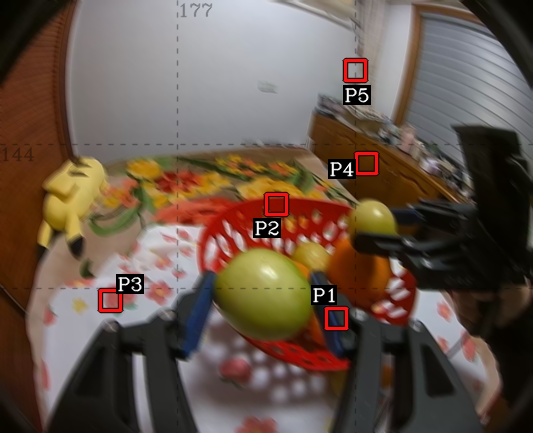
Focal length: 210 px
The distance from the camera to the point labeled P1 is 3.0 inches.
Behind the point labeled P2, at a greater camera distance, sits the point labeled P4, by 47.4 inches.
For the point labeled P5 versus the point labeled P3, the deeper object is the point labeled P5.
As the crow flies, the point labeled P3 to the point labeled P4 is 69.2 inches.
